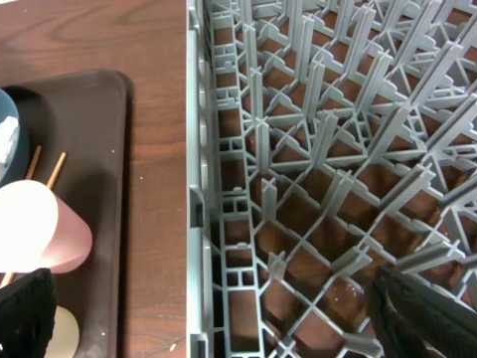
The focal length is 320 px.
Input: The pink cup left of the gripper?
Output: yes
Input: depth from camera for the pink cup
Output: around 254 mm
